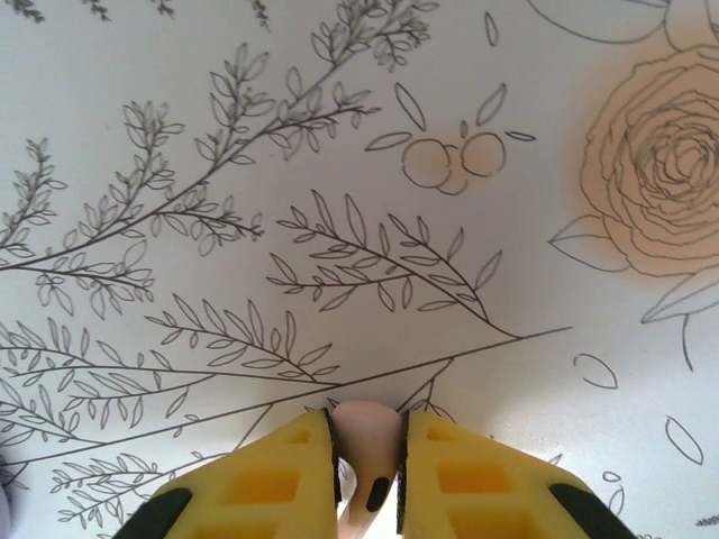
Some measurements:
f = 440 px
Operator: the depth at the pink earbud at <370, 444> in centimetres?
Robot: 9.0 cm
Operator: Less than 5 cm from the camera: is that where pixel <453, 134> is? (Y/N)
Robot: N
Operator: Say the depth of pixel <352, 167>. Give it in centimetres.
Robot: 8.4 cm
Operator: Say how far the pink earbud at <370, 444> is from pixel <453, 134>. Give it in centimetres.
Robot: 6.3 cm
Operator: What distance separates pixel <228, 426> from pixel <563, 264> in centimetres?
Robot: 7.9 cm
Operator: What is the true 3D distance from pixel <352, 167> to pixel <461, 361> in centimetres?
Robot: 4.5 cm
